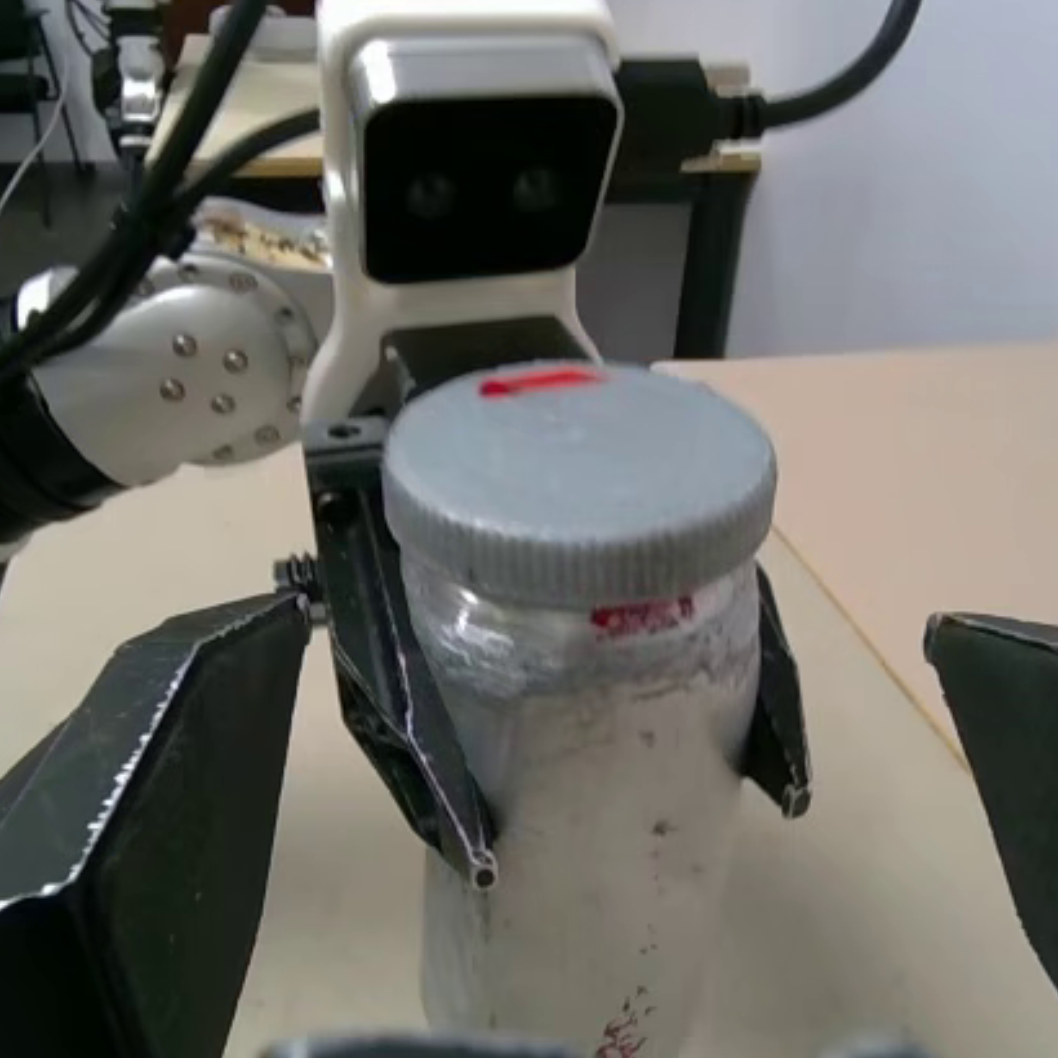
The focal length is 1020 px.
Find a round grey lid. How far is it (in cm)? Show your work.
Position in the image: (558, 483)
Edge pixels: (385, 485), (775, 485)
Apparent size = 775 - 385 = 390 px
True size ≈ 4.3 cm
Distance from the camera = focal length * true size / apparent size = 1020 * 4.3 / 390 = 11.2 cm
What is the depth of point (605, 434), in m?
0.122
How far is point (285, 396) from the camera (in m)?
0.243
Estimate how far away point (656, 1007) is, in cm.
15.6
